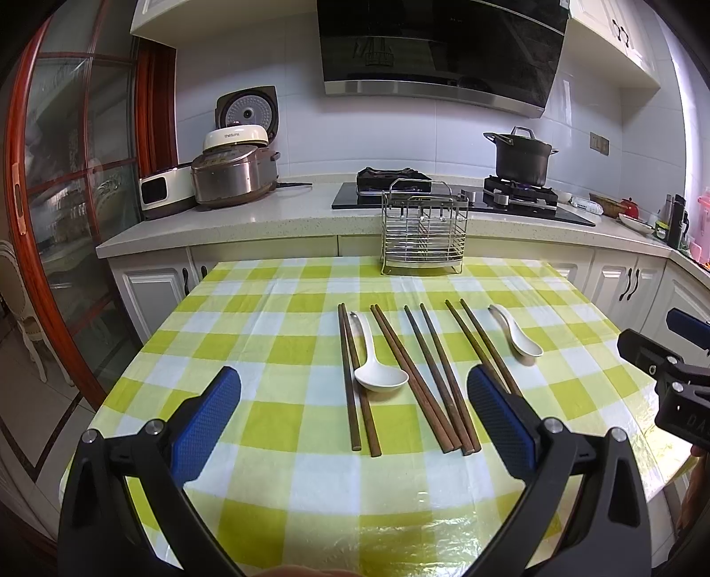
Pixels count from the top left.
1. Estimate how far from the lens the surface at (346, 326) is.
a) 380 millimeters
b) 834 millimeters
a) 380 millimeters
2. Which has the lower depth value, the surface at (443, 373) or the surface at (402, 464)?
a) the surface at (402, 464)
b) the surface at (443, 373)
a) the surface at (402, 464)
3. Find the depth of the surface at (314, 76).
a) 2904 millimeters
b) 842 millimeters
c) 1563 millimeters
b) 842 millimeters
